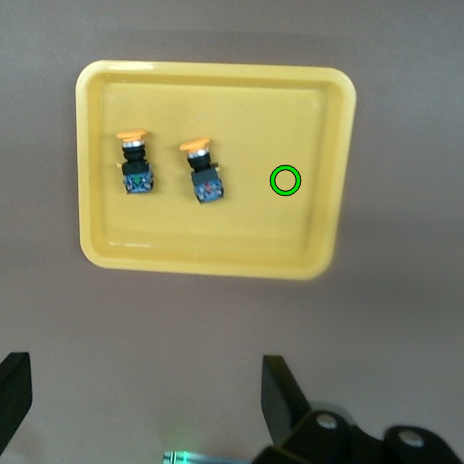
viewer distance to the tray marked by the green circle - 20.2 in
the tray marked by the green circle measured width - 13.0 in
